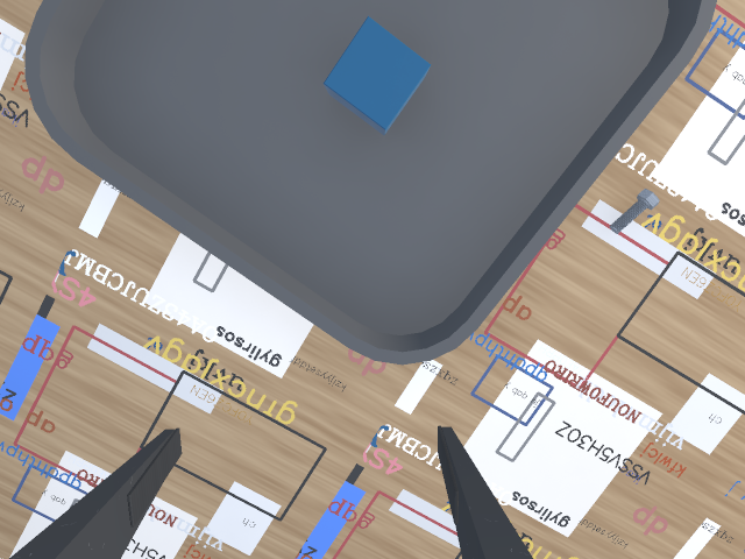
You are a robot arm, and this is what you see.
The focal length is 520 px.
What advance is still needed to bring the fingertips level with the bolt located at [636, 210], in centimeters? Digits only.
11.2
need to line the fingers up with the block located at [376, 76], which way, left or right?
right
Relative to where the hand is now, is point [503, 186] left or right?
right
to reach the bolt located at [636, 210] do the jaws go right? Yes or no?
Yes
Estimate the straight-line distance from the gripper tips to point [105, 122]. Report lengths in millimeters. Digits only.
193
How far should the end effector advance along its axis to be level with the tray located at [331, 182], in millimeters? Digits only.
117
